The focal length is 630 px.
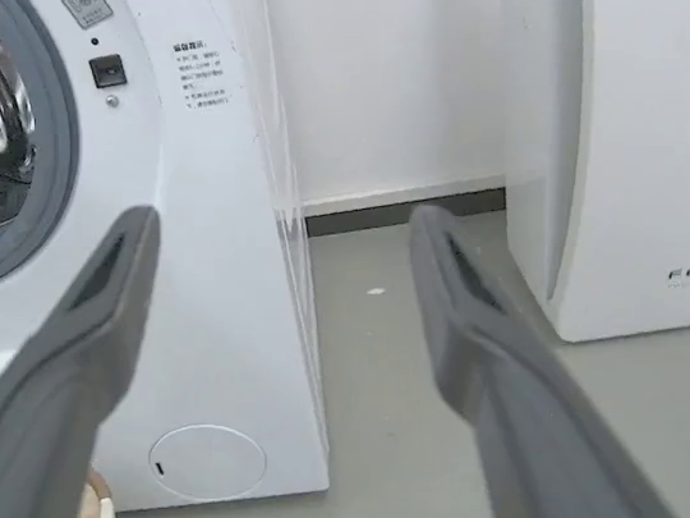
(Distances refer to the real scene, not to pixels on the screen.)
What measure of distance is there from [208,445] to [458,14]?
0.672 metres

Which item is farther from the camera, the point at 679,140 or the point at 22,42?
the point at 679,140

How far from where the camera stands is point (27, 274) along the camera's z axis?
51.5cm

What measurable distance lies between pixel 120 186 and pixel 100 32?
0.121 m

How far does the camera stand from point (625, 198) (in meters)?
0.692

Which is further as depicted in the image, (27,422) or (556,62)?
(556,62)

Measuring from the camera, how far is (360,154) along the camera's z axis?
40.01 inches

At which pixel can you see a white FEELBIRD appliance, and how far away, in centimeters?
(672, 56), 59.7 centimeters

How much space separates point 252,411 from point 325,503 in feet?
0.520

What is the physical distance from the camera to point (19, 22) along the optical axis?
395mm

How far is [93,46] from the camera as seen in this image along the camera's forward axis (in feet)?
1.350

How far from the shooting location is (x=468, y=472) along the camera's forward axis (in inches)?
27.78

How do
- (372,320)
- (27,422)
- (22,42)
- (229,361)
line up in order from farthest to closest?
1. (372,320)
2. (229,361)
3. (22,42)
4. (27,422)

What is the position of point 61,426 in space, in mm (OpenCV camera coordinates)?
(-35, 21, 76)

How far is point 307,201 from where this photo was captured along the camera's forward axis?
3.457 feet

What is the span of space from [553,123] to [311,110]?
0.402 meters

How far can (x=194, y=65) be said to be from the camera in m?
0.406

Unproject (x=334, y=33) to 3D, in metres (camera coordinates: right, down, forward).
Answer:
(-0.015, -0.332, 0.902)
